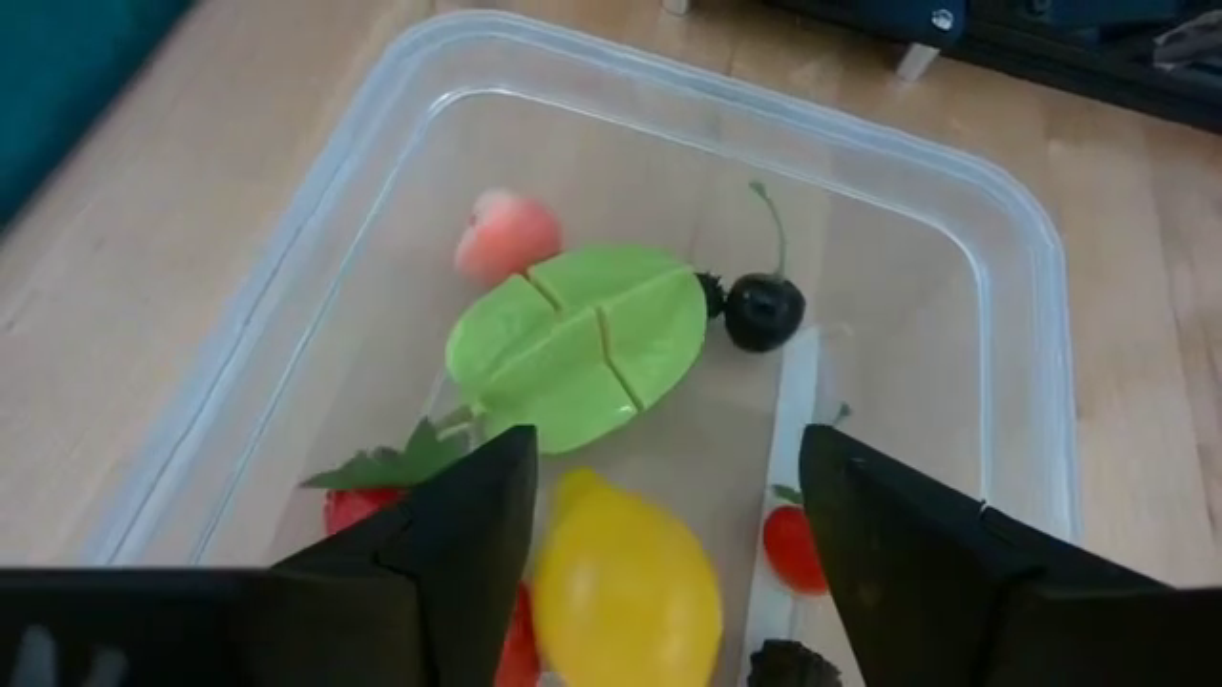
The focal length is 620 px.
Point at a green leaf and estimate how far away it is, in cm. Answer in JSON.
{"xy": [571, 344], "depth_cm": 14.7}
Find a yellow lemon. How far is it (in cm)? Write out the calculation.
Position in the image: (621, 584)
Opposite edges: (533, 578), (716, 578)
Apparent size = 716 - 533 = 183 px
Physical size ~ 4.2 cm
Distance = focal length * physical size / apparent size = 620 * 4.2 / 183 = 14.2 cm
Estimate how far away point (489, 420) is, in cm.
14.3
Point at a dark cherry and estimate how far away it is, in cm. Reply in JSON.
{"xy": [766, 312], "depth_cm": 18.4}
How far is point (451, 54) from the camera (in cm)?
15.5
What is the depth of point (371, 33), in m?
0.242
